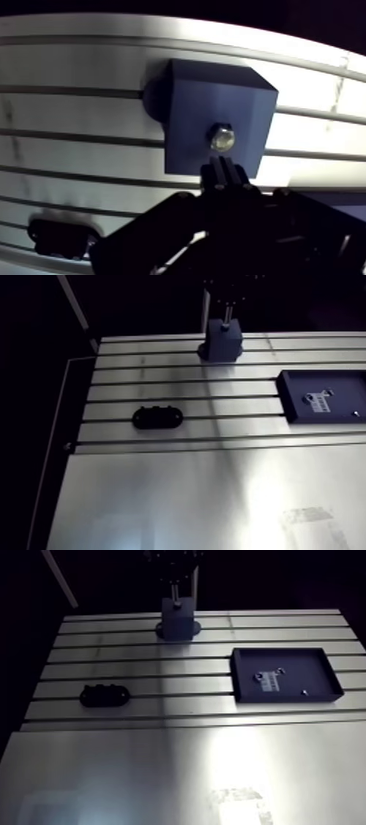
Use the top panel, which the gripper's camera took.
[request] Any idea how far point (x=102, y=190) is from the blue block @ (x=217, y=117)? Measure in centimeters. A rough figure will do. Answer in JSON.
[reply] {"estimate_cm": 18}
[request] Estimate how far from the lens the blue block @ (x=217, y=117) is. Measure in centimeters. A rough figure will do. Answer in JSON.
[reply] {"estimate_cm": 19}
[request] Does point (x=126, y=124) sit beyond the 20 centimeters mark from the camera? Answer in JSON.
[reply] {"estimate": true}
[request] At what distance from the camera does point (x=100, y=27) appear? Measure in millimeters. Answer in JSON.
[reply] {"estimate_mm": 223}
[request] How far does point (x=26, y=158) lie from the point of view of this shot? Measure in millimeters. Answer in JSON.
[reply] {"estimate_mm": 279}
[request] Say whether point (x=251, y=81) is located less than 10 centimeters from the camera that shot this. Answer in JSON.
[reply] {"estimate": false}
